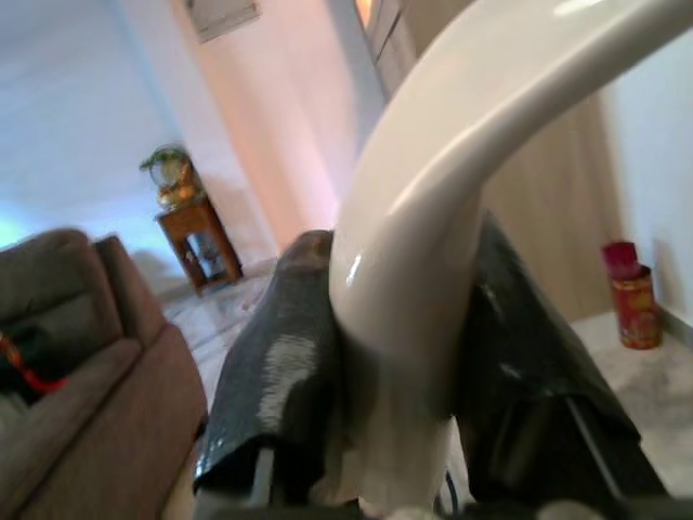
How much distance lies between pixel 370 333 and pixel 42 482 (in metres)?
1.157

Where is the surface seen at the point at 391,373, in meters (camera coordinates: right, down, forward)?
(0.007, 0.018, 0.067)

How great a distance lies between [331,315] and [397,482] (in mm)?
39

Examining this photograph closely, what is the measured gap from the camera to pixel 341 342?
0.066m

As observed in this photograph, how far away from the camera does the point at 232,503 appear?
83 mm

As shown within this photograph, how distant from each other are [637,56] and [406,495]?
0.290 feet

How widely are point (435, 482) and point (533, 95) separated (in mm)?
78

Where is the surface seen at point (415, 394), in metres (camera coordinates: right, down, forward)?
(0.011, 0.023, 0.070)

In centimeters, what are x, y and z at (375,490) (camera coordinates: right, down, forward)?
(0.5, 4.4, 8.2)

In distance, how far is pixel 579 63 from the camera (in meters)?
0.074

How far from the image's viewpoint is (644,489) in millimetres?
79

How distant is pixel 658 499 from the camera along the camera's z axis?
83 millimetres

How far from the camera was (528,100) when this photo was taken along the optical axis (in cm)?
8.0

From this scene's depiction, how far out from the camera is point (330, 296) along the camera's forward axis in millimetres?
69

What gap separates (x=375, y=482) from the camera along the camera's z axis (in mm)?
81

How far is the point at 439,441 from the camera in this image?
0.081 m
